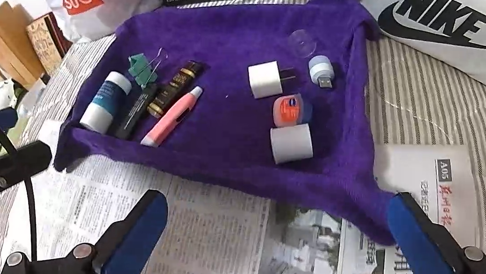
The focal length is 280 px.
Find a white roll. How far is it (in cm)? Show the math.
Position in the image: (291, 143)
Edge pixels: (271, 147), (311, 140)
Span in the image = √((311 − 271)² + (147 − 140)²) = 41 px
Real span ≈ 3.2 cm
Depth = focal length × real span ÷ span in the image = 280 × 3.2 ÷ 41 = 21.9 cm
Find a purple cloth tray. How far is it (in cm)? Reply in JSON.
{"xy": [221, 146], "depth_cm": 25.5}
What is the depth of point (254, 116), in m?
0.268
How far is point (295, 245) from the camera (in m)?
0.200
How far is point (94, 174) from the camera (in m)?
0.262
